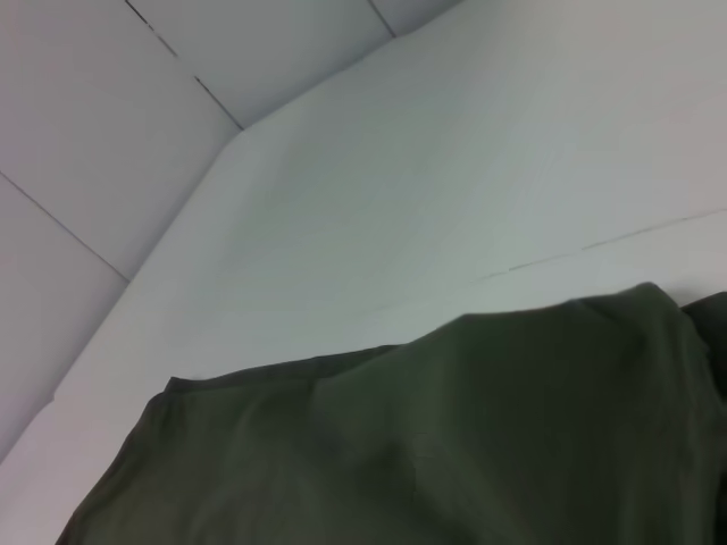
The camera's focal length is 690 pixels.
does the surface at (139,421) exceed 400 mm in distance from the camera yes
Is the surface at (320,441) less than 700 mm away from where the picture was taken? yes
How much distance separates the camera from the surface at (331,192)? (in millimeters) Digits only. 767
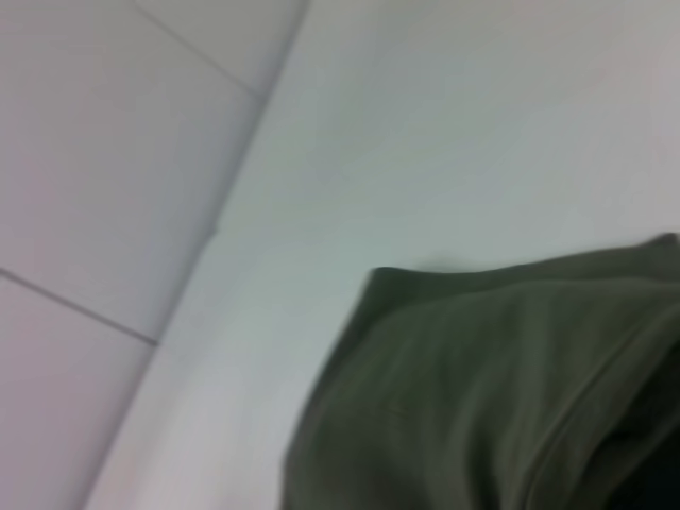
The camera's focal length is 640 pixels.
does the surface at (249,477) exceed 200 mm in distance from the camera yes
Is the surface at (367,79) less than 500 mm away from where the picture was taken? no
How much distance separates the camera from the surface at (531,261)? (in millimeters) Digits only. 351
